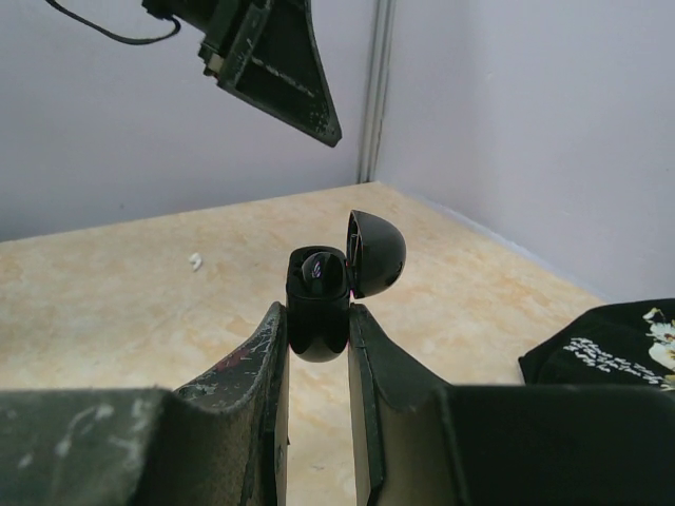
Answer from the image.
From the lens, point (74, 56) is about 23.1 in away.
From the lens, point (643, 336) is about 15.5 in away.
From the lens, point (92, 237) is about 23.9 in away.
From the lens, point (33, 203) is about 25.2 in away.
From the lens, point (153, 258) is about 22.5 in away.
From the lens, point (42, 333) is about 16.8 in away.
